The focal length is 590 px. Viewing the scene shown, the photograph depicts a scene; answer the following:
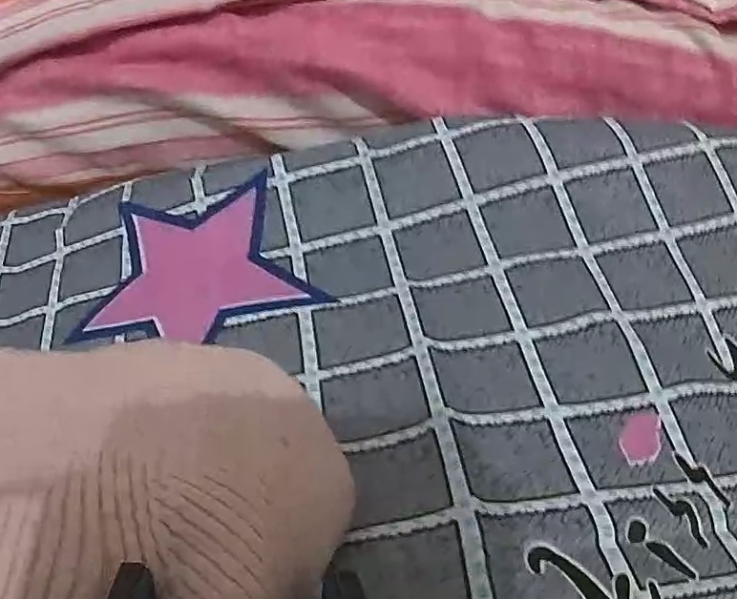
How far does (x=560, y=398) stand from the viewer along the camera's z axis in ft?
0.65

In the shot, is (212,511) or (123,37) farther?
(123,37)

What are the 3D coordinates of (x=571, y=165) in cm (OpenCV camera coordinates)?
(9.7, -6.7, 26.6)

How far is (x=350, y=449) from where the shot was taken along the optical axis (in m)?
0.19

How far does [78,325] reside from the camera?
259mm

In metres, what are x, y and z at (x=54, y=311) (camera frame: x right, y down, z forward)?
(-0.155, 0.001, 0.266)

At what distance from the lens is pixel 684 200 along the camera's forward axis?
0.25 meters

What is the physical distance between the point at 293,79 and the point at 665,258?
0.653ft

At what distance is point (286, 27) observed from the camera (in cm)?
29.1

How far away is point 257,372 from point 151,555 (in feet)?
0.22

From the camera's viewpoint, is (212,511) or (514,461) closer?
(212,511)

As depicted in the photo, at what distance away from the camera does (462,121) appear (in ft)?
0.95

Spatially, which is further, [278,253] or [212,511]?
[278,253]

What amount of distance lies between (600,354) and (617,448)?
1.68 inches

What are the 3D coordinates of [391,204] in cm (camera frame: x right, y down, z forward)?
(1.2, -4.5, 27.8)

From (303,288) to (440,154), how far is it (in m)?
0.10

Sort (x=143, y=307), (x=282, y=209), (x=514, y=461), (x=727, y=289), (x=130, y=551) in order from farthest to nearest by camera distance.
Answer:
(x=282, y=209) > (x=143, y=307) > (x=727, y=289) > (x=514, y=461) > (x=130, y=551)

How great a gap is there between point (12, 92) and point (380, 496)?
1.051ft

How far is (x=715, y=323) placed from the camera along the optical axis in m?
0.22

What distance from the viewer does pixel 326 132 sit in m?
0.31

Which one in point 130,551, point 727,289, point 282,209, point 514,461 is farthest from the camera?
point 282,209

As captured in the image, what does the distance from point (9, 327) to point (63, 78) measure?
15.4cm

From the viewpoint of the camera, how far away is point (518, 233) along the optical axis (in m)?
0.26
